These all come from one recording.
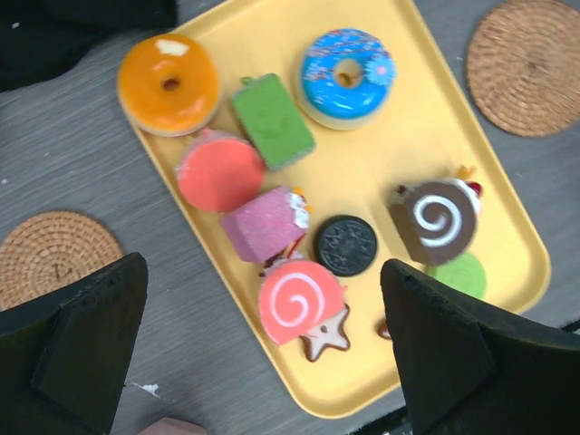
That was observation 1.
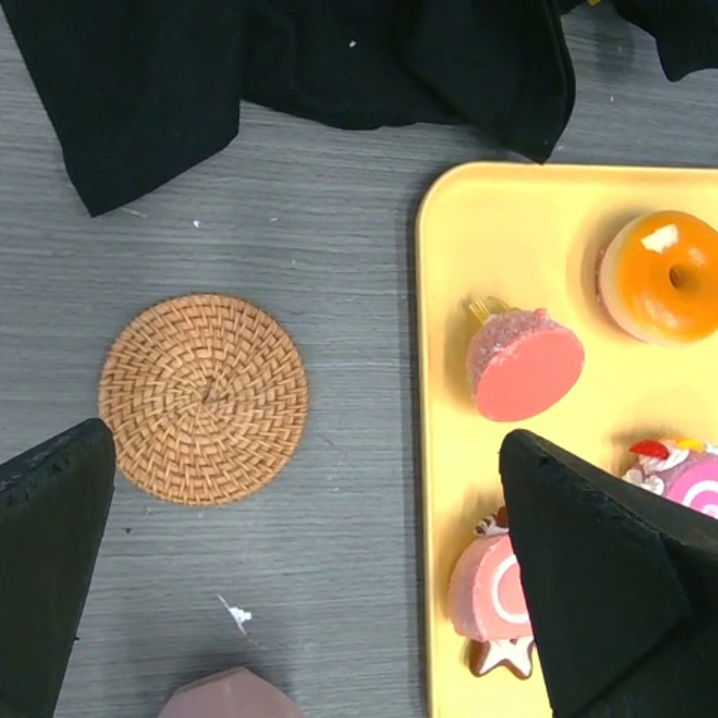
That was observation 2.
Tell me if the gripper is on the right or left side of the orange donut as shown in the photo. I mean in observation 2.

Left

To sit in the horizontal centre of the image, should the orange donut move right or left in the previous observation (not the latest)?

Right

